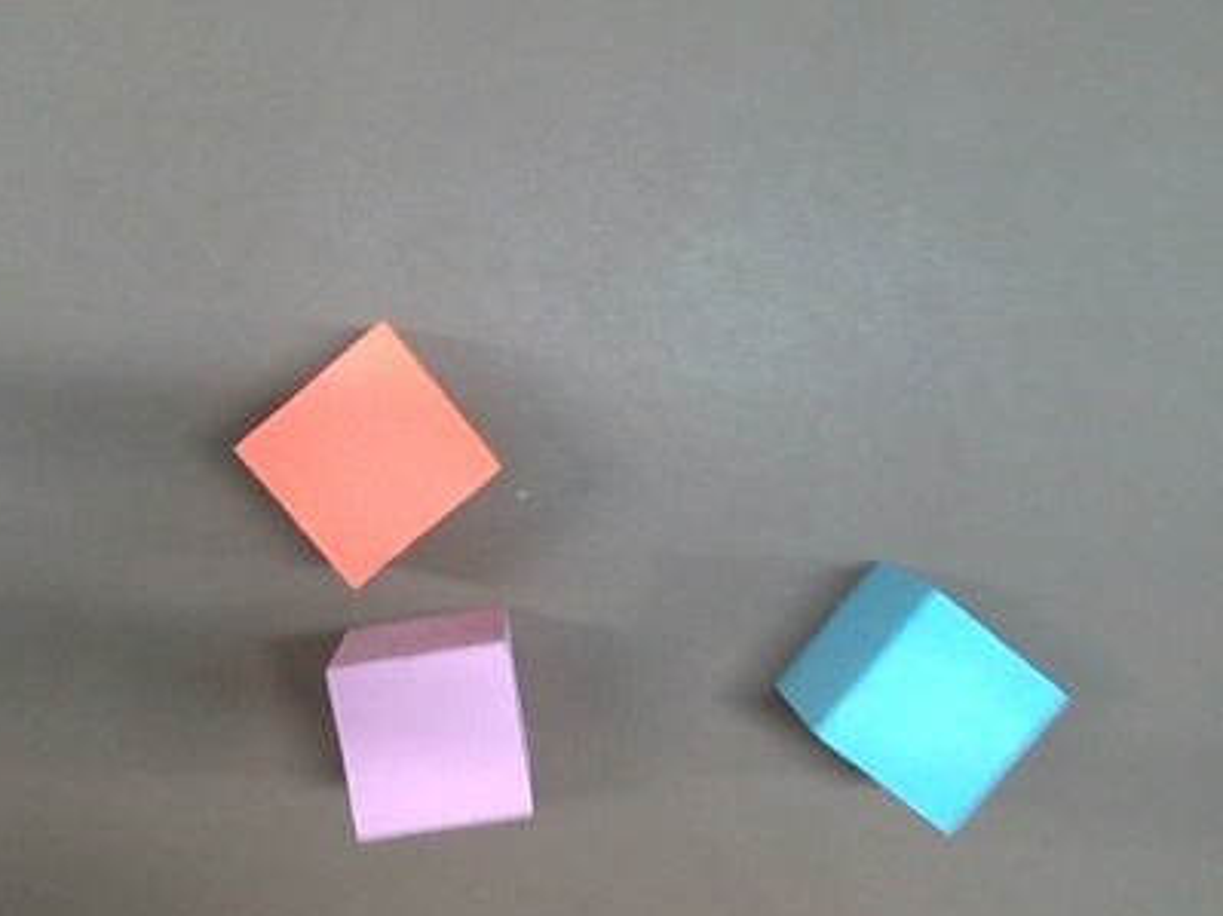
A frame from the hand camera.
How wide is the orange block at pixel column 366, row 454, so I know how far to open the claw (cm)? Roughly is fine.
Answer: 6 cm
I'm wondering whether the light blue block at pixel column 905, row 684 is less wide than 13 cm.
Answer: yes
Estimate the camera's range to the orange block at pixel column 366, row 454. [cm] Roughly is fine.
Answer: 37 cm
Along the viewing direction, how far away is the purple block at pixel column 421, row 690 (cm)? Roughly is fine.
Answer: 38 cm
From this vantage point, how far off is the light blue block at pixel column 905, row 684 (cm)? Roughly is fine.
Answer: 38 cm
Say how far the light blue block at pixel column 905, row 684 is from the orange block at pixel column 366, row 454. [cm] Roughly is fine.
Answer: 19 cm
